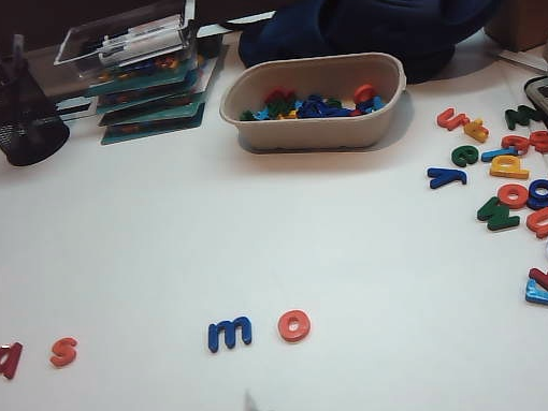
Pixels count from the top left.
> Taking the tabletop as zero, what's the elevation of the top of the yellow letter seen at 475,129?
Measured up from the tabletop, the highest point of the yellow letter seen at 475,129 is at 16 millimetres.
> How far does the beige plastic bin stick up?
The beige plastic bin rises 47 millimetres from the tabletop.
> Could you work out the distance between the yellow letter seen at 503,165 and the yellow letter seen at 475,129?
The yellow letter seen at 503,165 and the yellow letter seen at 475,129 are 51 millimetres apart.
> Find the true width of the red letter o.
The physical width of the red letter o comes out to 24 millimetres.
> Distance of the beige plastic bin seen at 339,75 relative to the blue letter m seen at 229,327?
As the crow flies, the blue letter m seen at 229,327 to the beige plastic bin seen at 339,75 is 307 millimetres.
